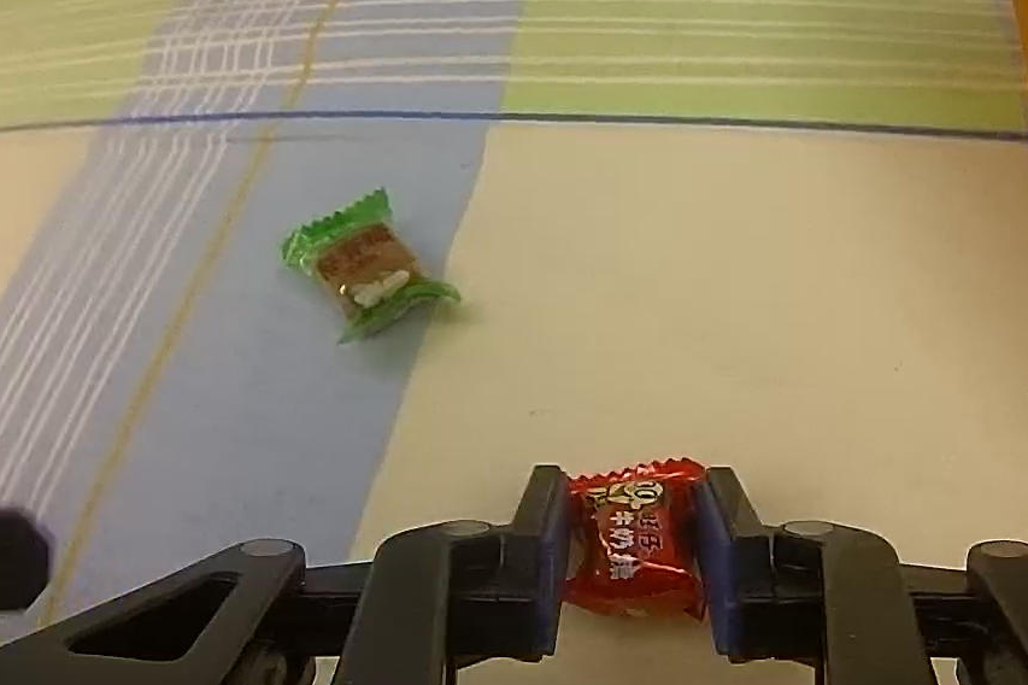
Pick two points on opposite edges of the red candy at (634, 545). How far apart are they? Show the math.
Physical size ≈ 2.3 cm
Opposite edges: (633, 615), (637, 464)
Size in the image = √((637 - 633)² + (615 - 464)²) = 151 px
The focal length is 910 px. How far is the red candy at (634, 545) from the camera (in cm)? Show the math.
Distance from the camera = focal length · physical size / size in the image = 910 · 2.3 / 151 = 13.9 cm
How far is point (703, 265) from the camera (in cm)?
20.9
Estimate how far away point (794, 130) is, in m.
0.234
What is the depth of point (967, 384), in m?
0.183
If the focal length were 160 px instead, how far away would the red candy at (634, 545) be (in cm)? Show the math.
Distance from the camera = focal length · physical size / size in the image = 160 · 2.3 / 151 = 2.4 cm
